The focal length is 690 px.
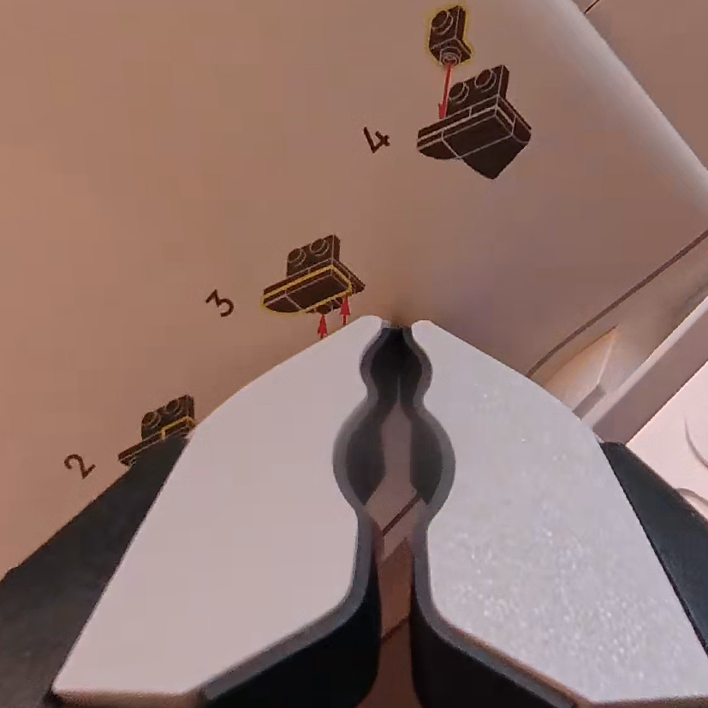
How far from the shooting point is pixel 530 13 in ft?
0.362

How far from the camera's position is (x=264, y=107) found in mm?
111

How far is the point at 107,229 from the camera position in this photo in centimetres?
11.5

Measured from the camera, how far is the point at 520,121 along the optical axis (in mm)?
116

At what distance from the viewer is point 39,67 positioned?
106 mm
